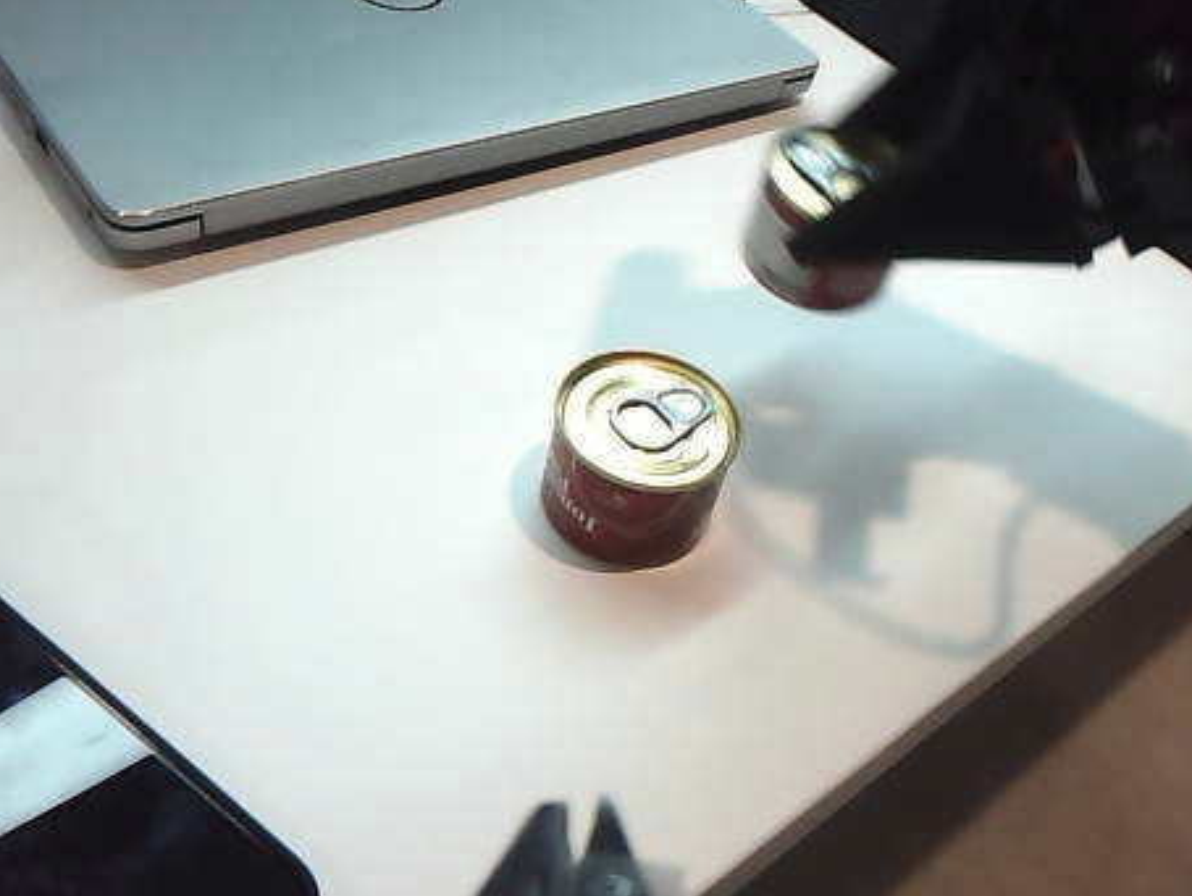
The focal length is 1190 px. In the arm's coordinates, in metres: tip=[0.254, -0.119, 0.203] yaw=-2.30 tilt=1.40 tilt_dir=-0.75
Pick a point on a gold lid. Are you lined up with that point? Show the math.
Gold lid: pixel (649, 421)
Spot straight below the gripper: below the image
Error right in the image ≈ 0.017 m
Error up in the image ≈ 0.207 m
Image right, in the arm's axes = (cos(yaw), sin(yaw)) = (cos(-2.30), sin(-2.30)) = (-0.666, -0.746)
Image up, in the arm's axes = (-sin(yaw), cos(yaw)) = (0.746, -0.666)
Move = error right · image right + error up · image up = 0.017 · (-0.666, -0.746) + 0.207 · (0.746, -0.666) = (0.143, -0.151) m
Target = tip + move = (0.254, -0.119) + (0.143, -0.151) = (0.397, -0.270) m
Length of the move = √(0.143² + (-0.151)²) = 0.208 m
Lined up (within 0.02 m)? 0.208 ≥ 0.02, so no
